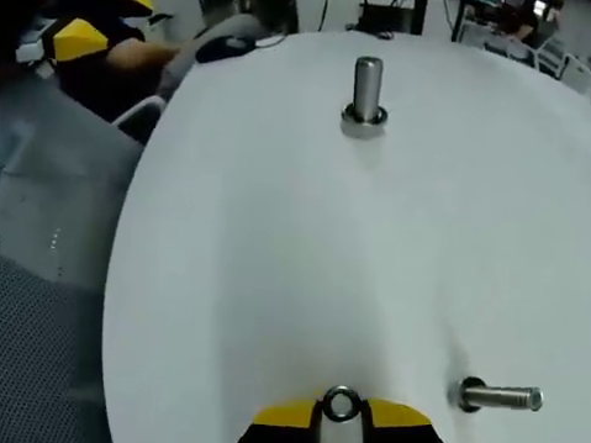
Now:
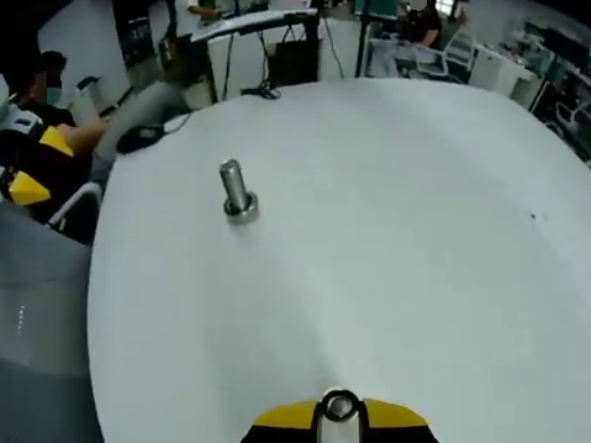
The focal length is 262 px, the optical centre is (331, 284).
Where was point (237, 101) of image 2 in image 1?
[343, 34]
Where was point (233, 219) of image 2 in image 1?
[352, 128]
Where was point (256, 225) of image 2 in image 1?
[379, 144]
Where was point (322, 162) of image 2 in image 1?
[452, 105]
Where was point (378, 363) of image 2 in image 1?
[516, 350]
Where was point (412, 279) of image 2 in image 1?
[552, 259]
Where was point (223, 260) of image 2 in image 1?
[334, 173]
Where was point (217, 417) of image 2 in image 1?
[288, 392]
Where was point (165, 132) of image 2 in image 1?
[257, 46]
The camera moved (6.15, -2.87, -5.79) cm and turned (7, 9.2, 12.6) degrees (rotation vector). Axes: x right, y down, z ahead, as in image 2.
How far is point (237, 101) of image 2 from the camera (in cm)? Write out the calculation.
Match in image 1: (343, 34)
Lens distortion: too large to triangulate
Estimated depth ~ 40.1 cm
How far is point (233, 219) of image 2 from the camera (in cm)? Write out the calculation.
Match in image 1: (352, 128)
Lens distortion: too large to triangulate
Estimated depth ~ 24.6 cm
